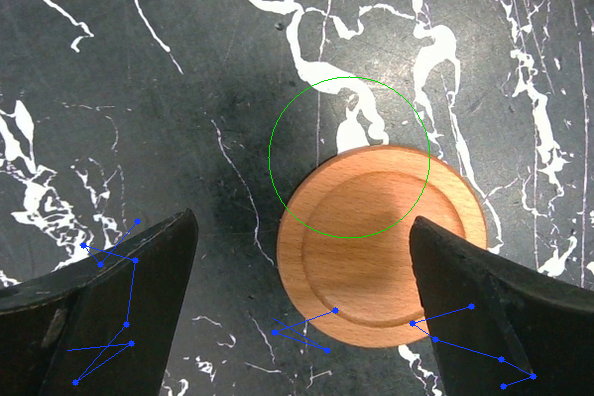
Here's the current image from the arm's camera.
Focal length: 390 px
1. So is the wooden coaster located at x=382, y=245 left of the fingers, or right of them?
right
